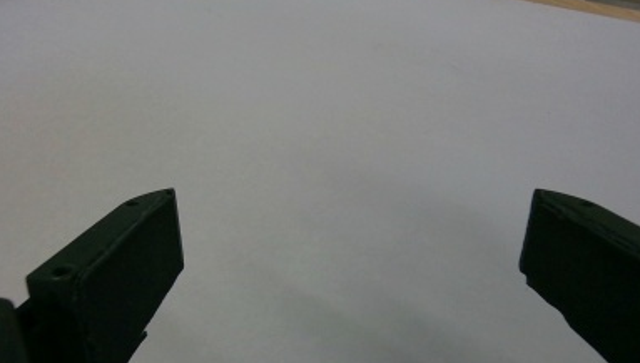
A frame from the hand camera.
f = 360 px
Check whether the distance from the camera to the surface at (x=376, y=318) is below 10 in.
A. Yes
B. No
A. Yes
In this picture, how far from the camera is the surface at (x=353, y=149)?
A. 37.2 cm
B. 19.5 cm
B. 19.5 cm
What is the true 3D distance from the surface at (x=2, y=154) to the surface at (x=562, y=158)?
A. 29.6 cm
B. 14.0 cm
A. 29.6 cm
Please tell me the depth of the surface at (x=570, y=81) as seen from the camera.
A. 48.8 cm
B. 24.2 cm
B. 24.2 cm
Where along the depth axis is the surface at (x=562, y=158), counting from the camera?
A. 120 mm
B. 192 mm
B. 192 mm
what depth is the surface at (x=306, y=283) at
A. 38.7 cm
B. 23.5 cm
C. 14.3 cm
C. 14.3 cm
